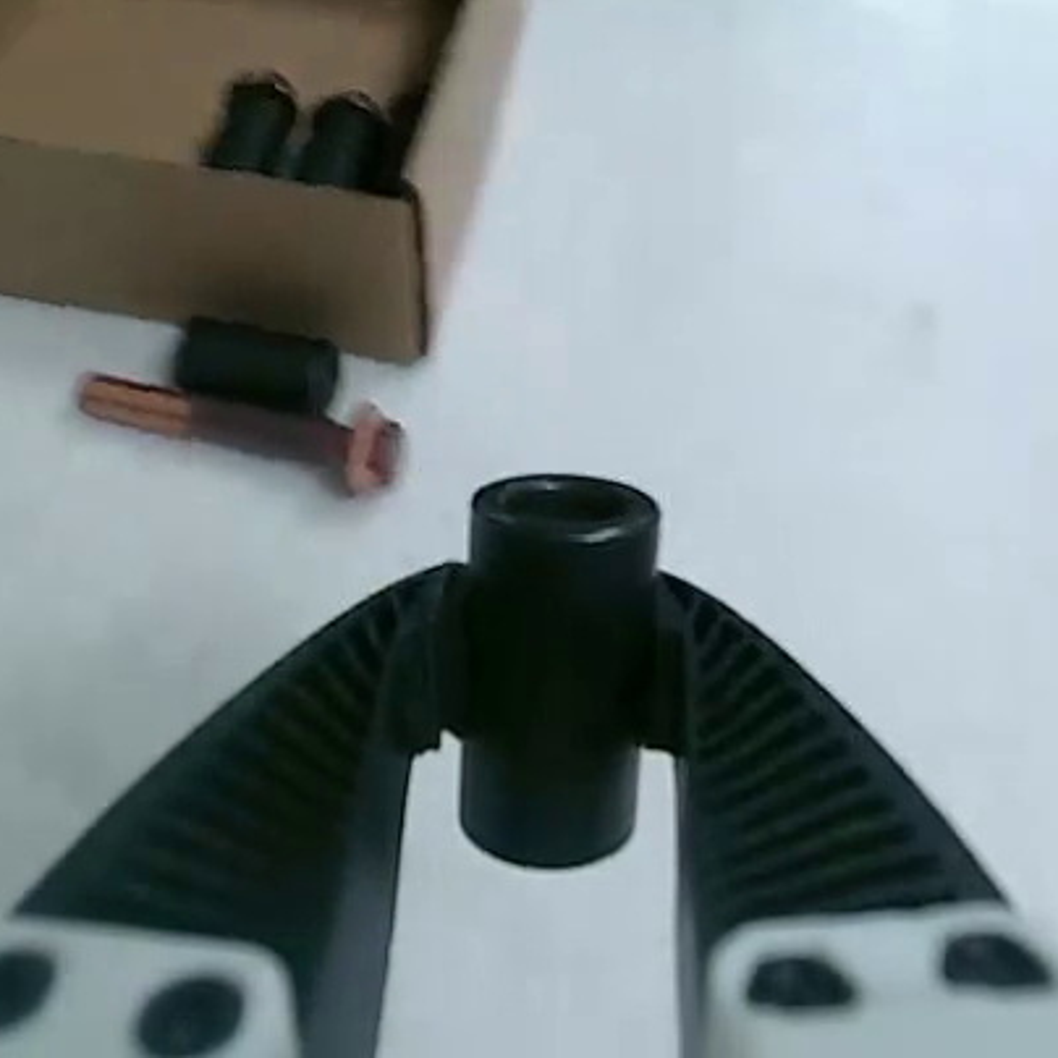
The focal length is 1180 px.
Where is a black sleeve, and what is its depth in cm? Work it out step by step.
Position in the image: (556, 650)
Opposite edges: (565, 475), (565, 868)
Span in pixels = 868 - 475 = 393 px
Physical span ≈ 4.5 cm
Distance from the camera = focal length * physical span / span in pixels = 1180 * 4.5 / 393 = 13.5 cm
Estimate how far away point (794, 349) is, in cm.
30.6
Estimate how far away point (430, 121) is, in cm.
26.3
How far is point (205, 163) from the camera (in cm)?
30.8
